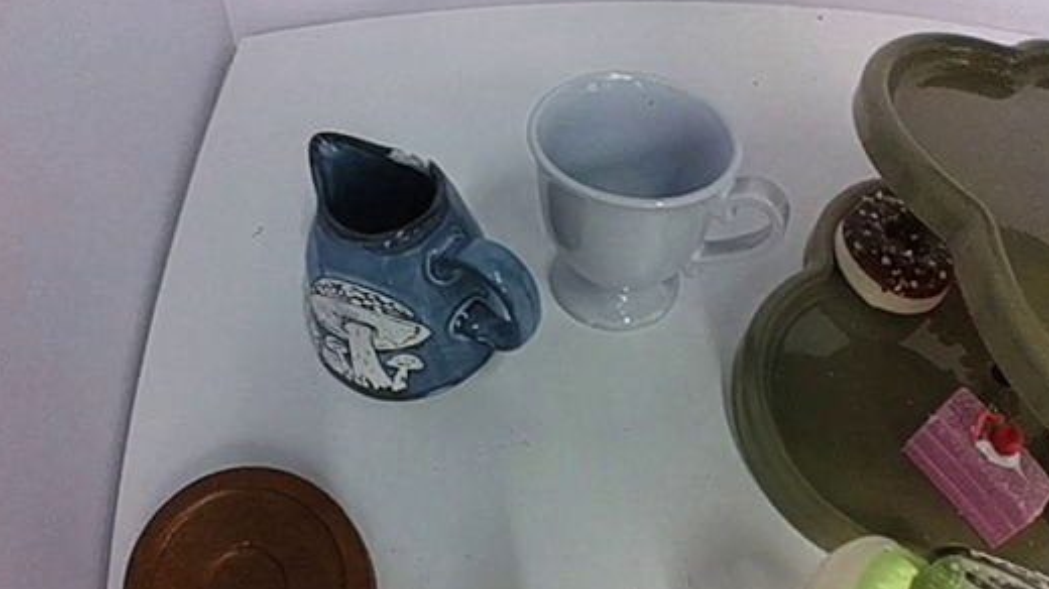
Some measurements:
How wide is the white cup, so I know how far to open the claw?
Maybe 8.9cm.
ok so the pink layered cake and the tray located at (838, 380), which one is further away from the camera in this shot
That would be the tray.
